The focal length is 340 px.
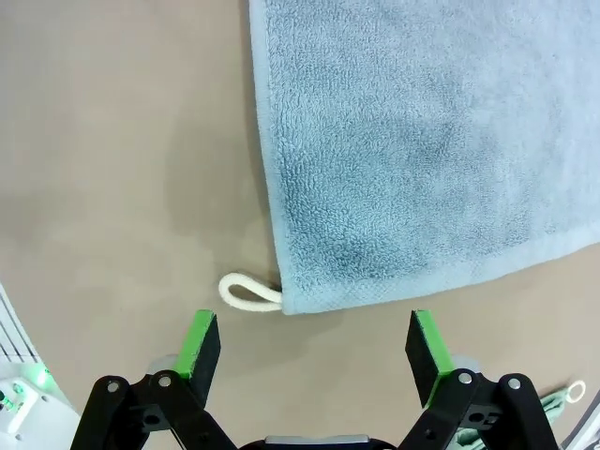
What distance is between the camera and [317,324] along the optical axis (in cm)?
17.7

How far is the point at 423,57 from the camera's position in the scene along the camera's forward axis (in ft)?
0.44

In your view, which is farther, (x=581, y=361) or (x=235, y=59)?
(x=581, y=361)

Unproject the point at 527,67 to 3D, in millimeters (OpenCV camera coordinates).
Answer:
(120, -86, 138)

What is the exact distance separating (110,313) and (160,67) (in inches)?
4.98

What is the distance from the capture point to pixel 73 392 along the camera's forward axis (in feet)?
0.58

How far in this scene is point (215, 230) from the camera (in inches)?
5.94

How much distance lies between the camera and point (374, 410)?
21.2 cm

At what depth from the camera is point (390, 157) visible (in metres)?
0.15

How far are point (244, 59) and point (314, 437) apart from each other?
9.44 inches

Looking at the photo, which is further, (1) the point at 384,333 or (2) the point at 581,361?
(2) the point at 581,361

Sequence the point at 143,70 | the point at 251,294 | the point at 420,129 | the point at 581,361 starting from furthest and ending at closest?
1. the point at 581,361
2. the point at 251,294
3. the point at 420,129
4. the point at 143,70

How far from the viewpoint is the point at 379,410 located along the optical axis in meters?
0.21

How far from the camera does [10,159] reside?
12.3 centimetres

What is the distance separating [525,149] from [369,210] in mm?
97

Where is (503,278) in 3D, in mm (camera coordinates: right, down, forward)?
(126, 31, 185)

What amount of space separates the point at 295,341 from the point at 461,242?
10.5 centimetres

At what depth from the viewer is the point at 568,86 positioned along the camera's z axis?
144 millimetres

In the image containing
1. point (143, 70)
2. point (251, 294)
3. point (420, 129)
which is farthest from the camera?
point (251, 294)

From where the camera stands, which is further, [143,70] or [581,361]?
[581,361]

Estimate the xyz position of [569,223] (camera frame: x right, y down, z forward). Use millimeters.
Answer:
(178, -4, 178)

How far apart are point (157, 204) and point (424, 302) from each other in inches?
5.85

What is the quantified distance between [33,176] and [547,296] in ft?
1.07
